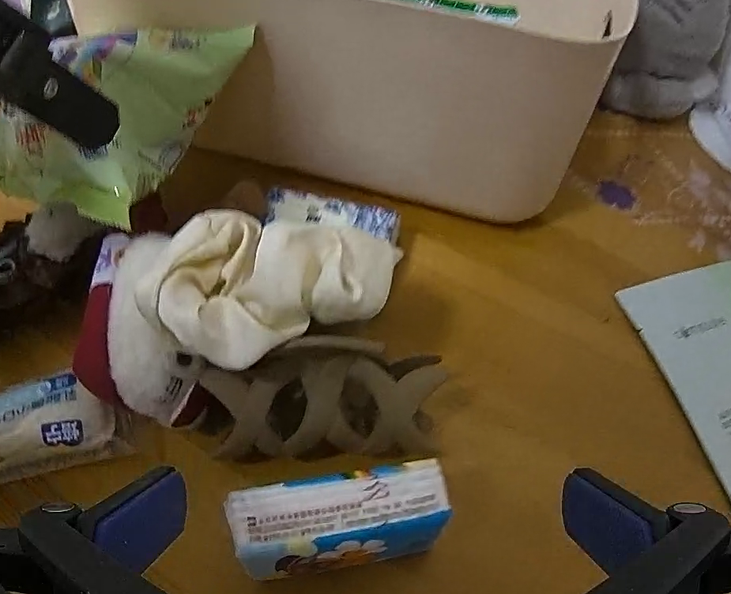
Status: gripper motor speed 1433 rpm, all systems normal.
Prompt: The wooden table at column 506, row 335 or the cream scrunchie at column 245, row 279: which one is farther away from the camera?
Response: The wooden table

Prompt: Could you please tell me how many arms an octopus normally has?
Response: An octopus normally has eight arms.

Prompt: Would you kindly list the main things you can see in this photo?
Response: There is a green packet, a cream bin, a scrunchie, a hair claw clip, a red and white plush toy, small printed packs and a pale booklet on a wooden table.

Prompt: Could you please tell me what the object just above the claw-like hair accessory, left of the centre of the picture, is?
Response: A satin scrunchie

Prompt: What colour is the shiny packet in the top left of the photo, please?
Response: Light green

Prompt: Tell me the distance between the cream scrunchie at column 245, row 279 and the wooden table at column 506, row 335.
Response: 12.2 cm

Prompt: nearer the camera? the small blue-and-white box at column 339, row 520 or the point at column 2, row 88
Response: The point at column 2, row 88

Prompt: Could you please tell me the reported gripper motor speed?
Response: 1433 rpm

